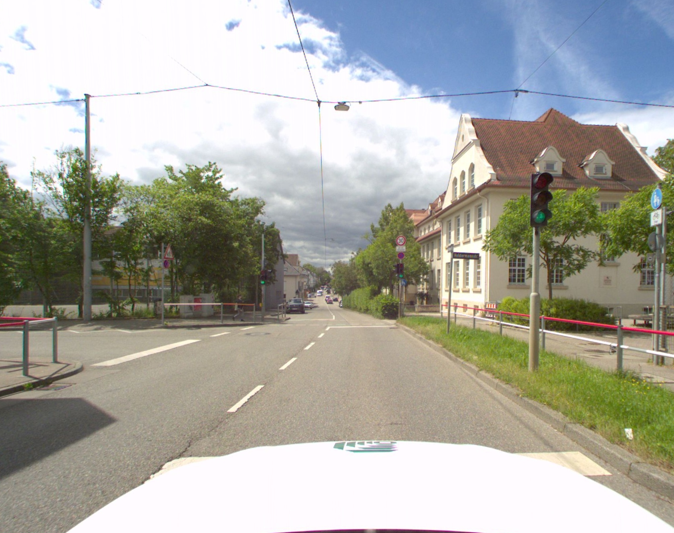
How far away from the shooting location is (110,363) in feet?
30.4

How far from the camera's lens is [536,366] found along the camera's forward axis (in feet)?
20.9

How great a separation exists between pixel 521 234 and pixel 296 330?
10.4 metres

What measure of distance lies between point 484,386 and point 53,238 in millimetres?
21538

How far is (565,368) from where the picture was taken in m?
6.25

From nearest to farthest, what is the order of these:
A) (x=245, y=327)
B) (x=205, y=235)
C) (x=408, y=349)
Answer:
(x=408, y=349)
(x=245, y=327)
(x=205, y=235)

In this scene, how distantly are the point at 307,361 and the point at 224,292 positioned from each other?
89.4ft

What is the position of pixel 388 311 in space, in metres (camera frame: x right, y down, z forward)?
(3.48, 2.98, 25.21)

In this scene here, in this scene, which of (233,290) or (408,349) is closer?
(408,349)

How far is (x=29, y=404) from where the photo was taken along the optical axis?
19.5 ft

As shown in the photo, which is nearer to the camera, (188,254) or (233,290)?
(188,254)

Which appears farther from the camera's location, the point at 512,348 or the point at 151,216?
the point at 151,216

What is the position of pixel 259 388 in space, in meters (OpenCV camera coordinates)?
(-1.27, 2.01, 6.42)

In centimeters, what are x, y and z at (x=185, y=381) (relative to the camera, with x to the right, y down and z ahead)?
(-275, 209, 716)

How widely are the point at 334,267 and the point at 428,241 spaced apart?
23.7m

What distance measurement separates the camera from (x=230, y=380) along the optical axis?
7.21 metres

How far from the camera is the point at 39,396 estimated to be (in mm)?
6385

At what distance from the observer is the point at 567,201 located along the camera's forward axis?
14816 mm

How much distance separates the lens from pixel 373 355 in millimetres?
9749

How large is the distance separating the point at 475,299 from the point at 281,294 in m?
47.6

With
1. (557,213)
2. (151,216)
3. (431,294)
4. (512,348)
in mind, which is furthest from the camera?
(431,294)

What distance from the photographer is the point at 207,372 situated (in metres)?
7.94

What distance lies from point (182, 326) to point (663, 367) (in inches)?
677
